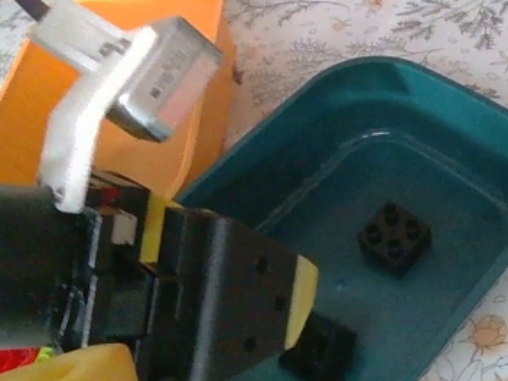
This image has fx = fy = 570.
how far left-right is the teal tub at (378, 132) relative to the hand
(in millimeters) 31 mm to the right
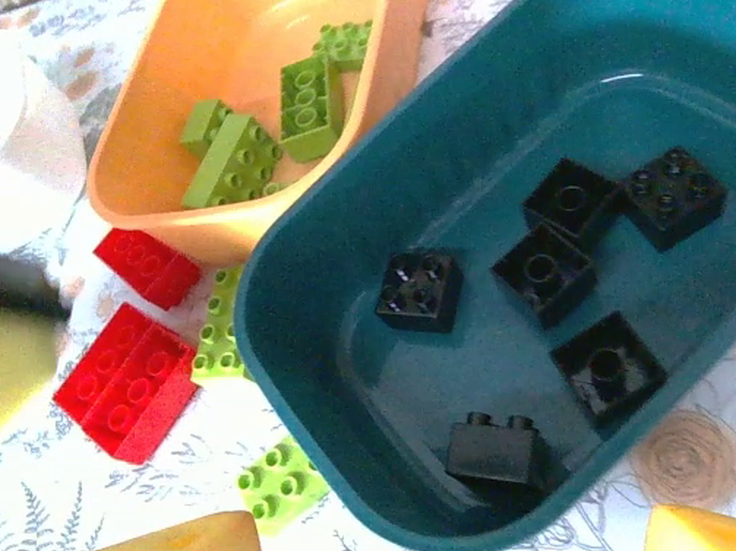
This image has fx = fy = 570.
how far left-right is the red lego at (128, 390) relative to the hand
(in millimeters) 161 mm to the left
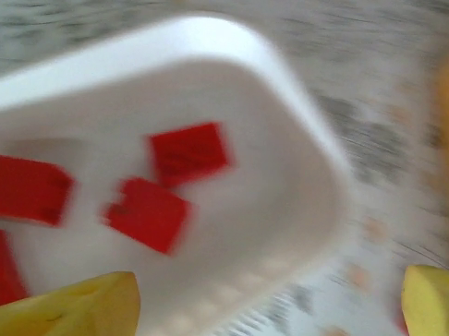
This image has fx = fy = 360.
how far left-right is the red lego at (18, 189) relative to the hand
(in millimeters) 134 mm to the left
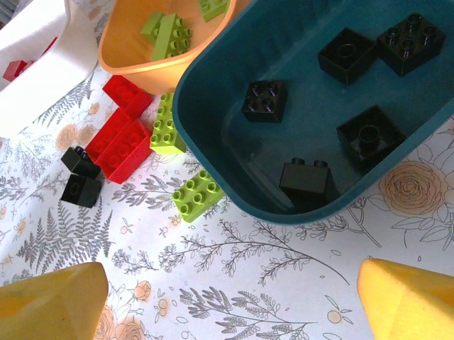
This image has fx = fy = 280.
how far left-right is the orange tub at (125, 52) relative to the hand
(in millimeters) 119 mm to the left
